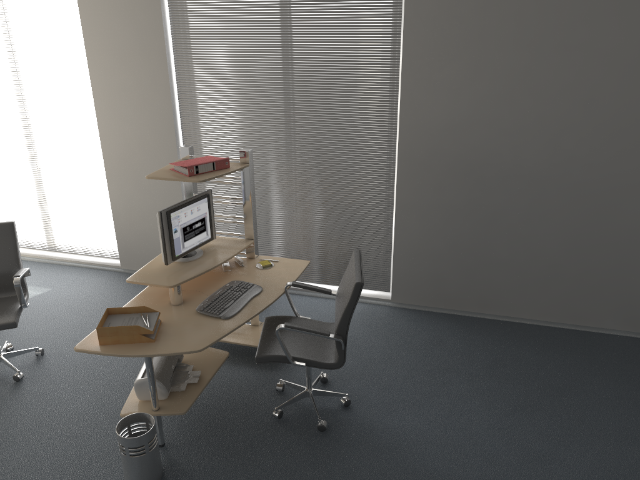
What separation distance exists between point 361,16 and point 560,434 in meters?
3.25

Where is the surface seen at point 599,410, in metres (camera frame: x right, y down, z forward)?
(1.85, 1.13, 3.68)

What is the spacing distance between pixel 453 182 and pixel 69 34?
12.2 feet

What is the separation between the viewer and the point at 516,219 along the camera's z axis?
442 centimetres

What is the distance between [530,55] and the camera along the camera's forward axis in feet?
13.0

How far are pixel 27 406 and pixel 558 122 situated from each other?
4.25 metres

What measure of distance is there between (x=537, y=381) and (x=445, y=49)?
251cm

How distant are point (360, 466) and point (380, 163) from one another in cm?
242

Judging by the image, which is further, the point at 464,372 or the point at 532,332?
the point at 532,332

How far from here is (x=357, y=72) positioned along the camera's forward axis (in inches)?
173

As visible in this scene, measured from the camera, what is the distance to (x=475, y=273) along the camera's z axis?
15.4 ft

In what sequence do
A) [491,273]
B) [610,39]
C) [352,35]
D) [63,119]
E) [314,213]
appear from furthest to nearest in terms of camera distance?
[63,119] > [314,213] > [491,273] > [352,35] > [610,39]

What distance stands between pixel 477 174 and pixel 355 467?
240cm

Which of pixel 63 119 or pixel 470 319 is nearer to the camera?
pixel 470 319

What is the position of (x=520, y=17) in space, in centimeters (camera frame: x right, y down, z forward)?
(141, -156, 389)

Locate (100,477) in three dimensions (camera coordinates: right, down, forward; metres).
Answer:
(-1.26, 1.37, 3.19)

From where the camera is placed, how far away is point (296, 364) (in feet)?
10.9

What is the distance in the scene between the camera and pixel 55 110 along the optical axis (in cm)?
544

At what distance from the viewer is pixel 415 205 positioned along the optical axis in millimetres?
4607

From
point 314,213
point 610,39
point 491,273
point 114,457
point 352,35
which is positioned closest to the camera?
point 114,457

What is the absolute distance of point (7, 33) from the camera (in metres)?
5.12

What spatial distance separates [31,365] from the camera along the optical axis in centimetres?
421
